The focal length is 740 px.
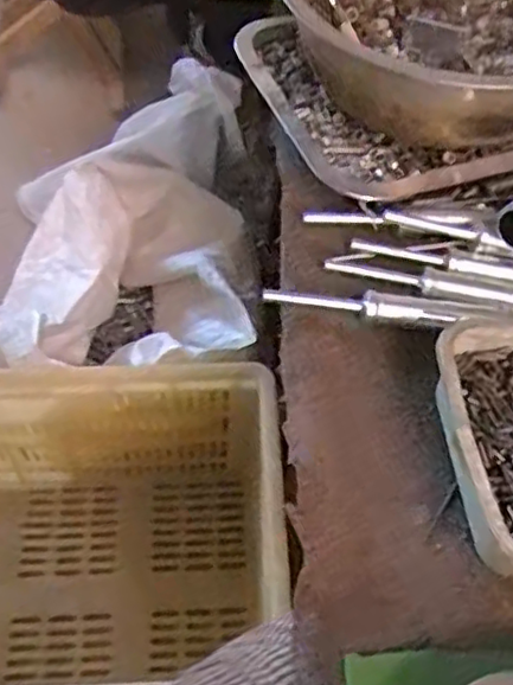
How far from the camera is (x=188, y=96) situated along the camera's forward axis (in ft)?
2.94

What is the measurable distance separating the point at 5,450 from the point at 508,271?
0.64m

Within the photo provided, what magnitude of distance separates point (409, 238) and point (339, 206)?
1.86 inches

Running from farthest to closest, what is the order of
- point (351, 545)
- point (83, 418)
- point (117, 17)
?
point (117, 17) → point (83, 418) → point (351, 545)

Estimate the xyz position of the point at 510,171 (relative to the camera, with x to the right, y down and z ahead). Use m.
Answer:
(0.161, -0.109, 0.467)

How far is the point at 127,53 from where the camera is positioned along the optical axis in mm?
1296

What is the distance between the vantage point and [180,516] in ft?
3.00

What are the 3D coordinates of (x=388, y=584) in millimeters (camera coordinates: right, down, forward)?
(60, 110, 336)

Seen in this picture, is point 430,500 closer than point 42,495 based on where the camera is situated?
Yes

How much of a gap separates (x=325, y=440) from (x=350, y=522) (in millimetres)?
41

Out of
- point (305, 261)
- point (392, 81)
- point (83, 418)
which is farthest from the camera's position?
point (83, 418)

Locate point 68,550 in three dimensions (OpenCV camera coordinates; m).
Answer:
(-0.226, 0.250, 0.897)

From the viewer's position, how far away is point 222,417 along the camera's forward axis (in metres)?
0.85

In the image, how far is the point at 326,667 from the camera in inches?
12.40

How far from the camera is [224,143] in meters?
0.94

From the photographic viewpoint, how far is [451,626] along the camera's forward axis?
13.00 inches

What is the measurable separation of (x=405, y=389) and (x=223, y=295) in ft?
1.58

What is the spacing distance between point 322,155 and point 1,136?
91.9 centimetres

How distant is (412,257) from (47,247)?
60.3 centimetres

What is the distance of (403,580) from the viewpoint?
1.110 ft

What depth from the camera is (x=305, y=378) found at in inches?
15.05

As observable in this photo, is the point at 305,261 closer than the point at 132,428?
Yes

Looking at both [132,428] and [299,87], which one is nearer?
[299,87]
